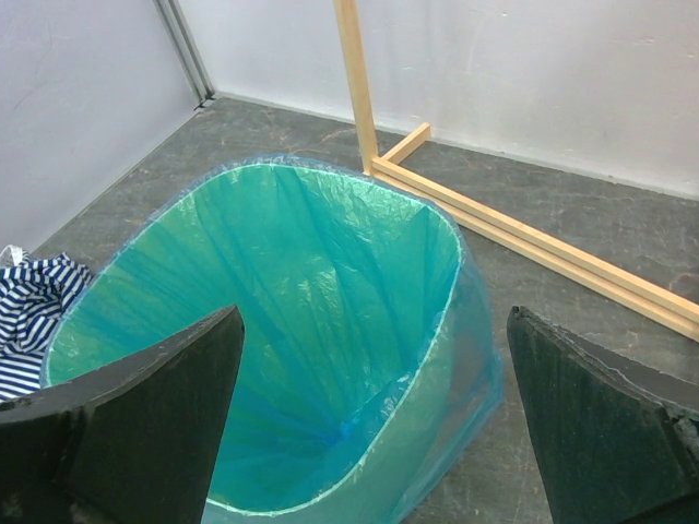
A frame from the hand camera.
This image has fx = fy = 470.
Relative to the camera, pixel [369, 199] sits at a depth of 321 millimetres.
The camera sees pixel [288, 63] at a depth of 837 millimetres.
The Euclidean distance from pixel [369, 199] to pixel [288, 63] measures 612 millimetres.
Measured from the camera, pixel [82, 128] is 819 millimetres away.
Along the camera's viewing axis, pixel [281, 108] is 888 millimetres out.
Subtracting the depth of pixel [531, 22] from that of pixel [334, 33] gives 159 millimetres.
